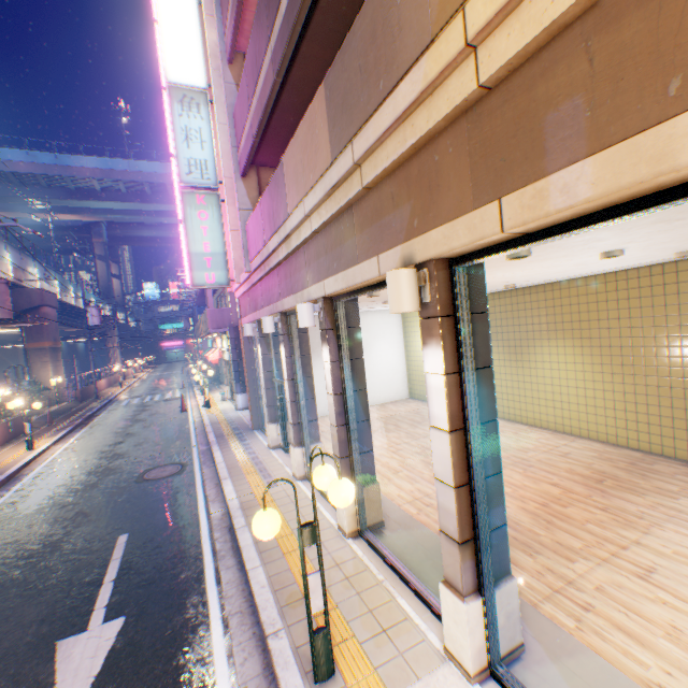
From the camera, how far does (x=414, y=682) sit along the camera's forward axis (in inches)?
138

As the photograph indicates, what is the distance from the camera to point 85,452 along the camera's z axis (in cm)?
1400

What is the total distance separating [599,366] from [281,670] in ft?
31.1

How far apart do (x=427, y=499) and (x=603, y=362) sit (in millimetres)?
5921

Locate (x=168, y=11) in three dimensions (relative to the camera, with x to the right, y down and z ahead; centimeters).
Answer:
(-602, -1139, 1177)

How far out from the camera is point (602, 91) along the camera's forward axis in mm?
1894

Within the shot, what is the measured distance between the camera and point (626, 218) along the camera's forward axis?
82.7 inches

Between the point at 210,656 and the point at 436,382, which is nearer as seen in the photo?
the point at 436,382

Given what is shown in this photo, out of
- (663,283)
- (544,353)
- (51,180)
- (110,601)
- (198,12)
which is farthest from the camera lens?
(51,180)

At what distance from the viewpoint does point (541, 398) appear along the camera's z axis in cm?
1053

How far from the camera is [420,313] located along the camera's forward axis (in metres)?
3.57

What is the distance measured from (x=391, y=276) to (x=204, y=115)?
508 inches

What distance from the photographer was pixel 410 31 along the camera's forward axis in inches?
114

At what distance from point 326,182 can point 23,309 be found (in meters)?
31.9

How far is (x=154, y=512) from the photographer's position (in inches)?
323

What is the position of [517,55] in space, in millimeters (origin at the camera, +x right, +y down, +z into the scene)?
(1111, -1847, 2201)

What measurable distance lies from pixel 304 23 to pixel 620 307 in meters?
9.00

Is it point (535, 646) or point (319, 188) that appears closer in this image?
point (535, 646)

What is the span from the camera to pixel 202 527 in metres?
7.31

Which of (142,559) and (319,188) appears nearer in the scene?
(319,188)

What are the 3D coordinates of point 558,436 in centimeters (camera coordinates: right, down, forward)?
(609, 264, 977)

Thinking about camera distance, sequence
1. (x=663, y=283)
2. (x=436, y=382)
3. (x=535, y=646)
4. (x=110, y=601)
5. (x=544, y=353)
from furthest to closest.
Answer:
(x=544, y=353), (x=663, y=283), (x=110, y=601), (x=535, y=646), (x=436, y=382)

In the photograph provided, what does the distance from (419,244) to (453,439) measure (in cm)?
196
